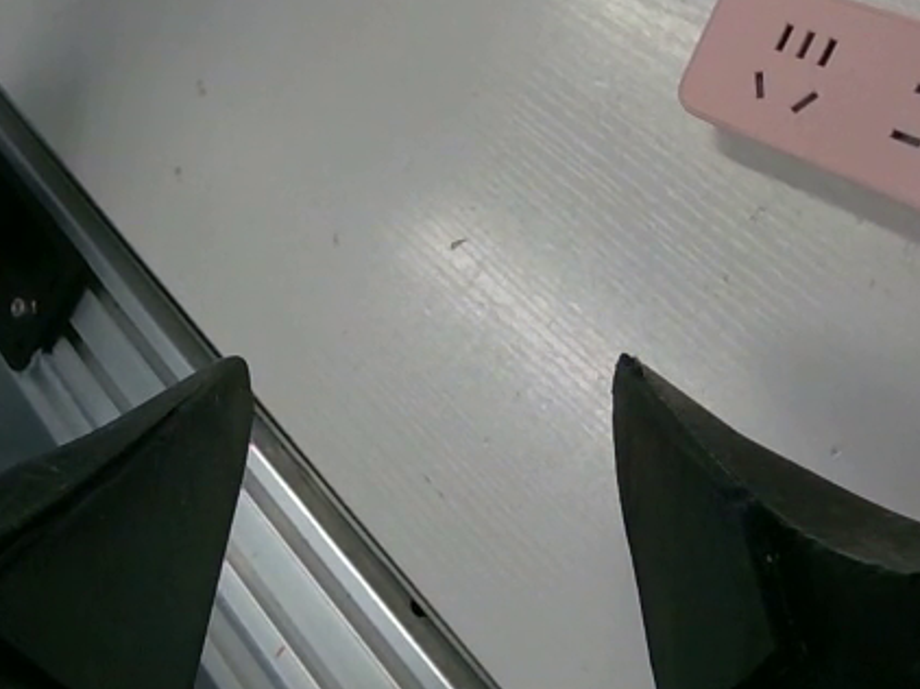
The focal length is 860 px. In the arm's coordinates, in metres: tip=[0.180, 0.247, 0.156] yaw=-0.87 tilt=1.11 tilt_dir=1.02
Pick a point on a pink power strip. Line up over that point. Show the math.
Pink power strip: pixel (860, 90)
Going straight down, the gripper lands at: (693, 385)
Gap right in the image ≈ 0.057 m
Gap up in the image ≈ 0.079 m
Image right, in the arm's axes = (cos(yaw), sin(yaw)) = (cos(-0.87), sin(-0.87)) = (0.645, -0.764)
Image up, in the arm's axes = (-sin(yaw), cos(yaw)) = (0.764, 0.645)
Move = gap right × image right + gap up × image up = 0.057 × (0.645, -0.764) + 0.079 × (0.764, 0.645) = (0.097, 0.007) m
Goal = tip + move = (0.180, 0.247) + (0.097, 0.007) = (0.277, 0.254) m
Length of the move = √(0.097² + 0.007²) = 0.097 m
Lined up before the move (within 0.02 m)? 0.097 ≥ 0.02, so no
